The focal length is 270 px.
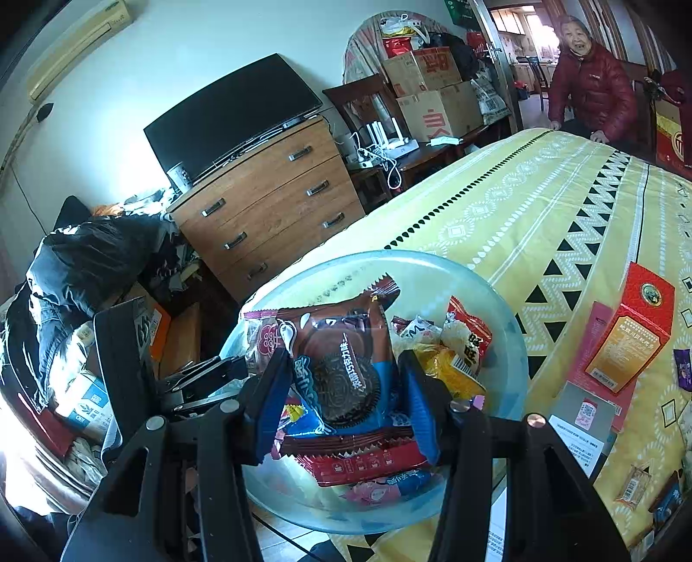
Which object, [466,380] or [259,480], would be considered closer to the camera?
[259,480]

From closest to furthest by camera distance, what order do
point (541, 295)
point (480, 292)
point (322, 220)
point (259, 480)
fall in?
point (259, 480)
point (480, 292)
point (541, 295)
point (322, 220)

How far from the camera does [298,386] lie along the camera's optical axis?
0.341ft

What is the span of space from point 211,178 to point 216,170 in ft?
0.201

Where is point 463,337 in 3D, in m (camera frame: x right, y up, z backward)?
(0.131, -0.055, -0.269)

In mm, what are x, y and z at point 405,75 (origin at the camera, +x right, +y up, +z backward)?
(345, 1216, -1123)

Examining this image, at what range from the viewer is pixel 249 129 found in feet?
3.288

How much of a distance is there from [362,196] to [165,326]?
3.671 ft

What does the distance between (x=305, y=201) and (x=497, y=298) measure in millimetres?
1000

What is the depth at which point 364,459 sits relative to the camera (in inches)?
8.60

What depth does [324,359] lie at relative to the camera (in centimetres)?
10.3

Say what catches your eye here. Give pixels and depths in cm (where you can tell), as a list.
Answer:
- cookie packet (341, 367): 10.1 cm
- red box (627, 337)

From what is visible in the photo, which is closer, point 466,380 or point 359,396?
point 359,396

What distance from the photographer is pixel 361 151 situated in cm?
122.1

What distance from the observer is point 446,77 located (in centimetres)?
110.0

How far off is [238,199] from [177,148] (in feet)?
1.520

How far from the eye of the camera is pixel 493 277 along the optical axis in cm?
39.6

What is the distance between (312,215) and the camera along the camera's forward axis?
1148 millimetres
